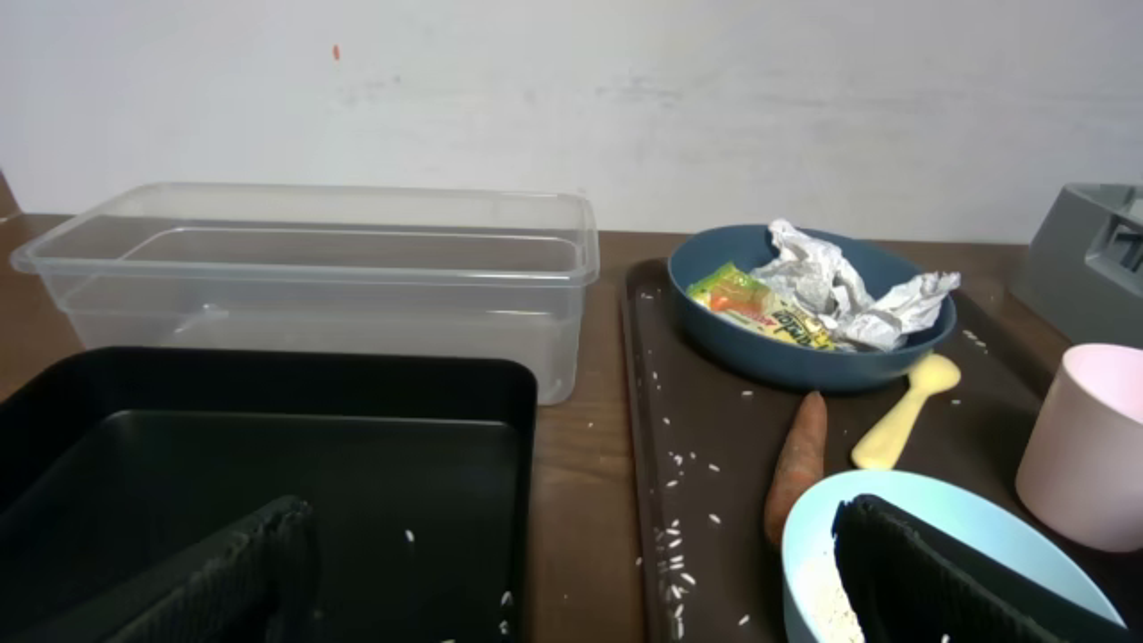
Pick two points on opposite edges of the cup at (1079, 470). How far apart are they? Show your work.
Actual size: about 9.8 cm
Edge pixels: (1079, 347), (1079, 542)
Size in the image = 542 - 347 = 195 px
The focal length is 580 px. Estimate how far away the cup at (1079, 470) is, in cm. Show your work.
Depth = focal length * actual size / size in the image = 580 * 9.8 / 195 = 29.1 cm
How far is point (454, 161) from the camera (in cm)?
58.1
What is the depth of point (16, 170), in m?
0.581
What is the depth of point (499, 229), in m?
0.430
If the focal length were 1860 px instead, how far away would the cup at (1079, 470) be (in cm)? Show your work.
Depth = focal length * actual size / size in the image = 1860 * 9.8 / 195 = 93.5 cm
